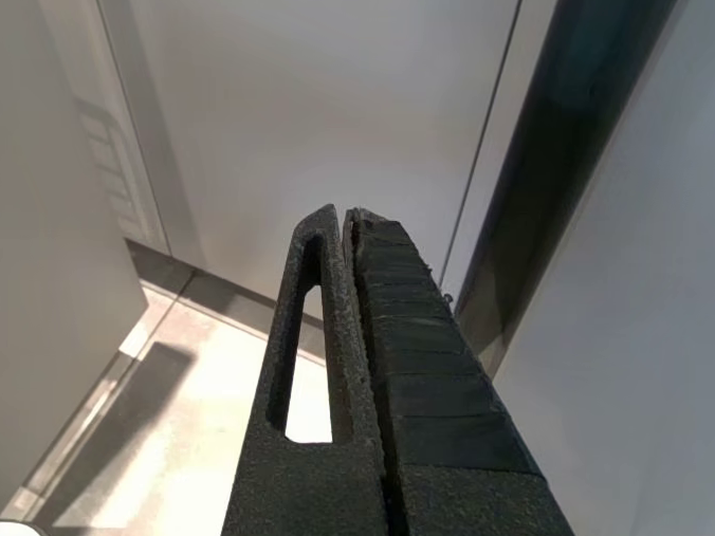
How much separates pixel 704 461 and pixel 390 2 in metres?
0.38

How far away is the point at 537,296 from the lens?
1.477 ft

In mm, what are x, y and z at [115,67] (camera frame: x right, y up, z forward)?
(-204, 169, 556)

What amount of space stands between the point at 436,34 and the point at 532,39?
54mm

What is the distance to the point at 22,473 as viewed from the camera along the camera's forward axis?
637 millimetres

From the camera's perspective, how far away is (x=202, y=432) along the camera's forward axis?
0.78m

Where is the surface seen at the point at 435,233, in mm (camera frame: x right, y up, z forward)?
(59, 27, 539)

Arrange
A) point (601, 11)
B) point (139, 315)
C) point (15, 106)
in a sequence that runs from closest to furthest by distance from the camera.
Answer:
1. point (601, 11)
2. point (15, 106)
3. point (139, 315)

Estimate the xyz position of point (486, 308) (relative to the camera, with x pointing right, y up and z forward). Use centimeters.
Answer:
(10.2, -3.3, 56.4)

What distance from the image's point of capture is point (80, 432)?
0.77 meters

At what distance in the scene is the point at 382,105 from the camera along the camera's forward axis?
0.46 metres

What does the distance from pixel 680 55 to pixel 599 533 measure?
0.53m

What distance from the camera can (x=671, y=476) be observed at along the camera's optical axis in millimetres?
539

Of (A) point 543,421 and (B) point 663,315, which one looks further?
(A) point 543,421

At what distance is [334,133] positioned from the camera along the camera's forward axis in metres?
0.50

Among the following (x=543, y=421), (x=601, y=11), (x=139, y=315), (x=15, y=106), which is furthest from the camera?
(x=139, y=315)

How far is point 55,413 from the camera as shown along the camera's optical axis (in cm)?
65.0

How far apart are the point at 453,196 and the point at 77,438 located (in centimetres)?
53.8

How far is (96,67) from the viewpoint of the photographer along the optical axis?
1.861 ft

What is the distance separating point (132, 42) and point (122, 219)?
11.20 inches

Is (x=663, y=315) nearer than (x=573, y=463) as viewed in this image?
Yes

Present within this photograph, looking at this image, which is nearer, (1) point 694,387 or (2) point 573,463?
(1) point 694,387

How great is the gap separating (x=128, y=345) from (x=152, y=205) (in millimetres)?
207
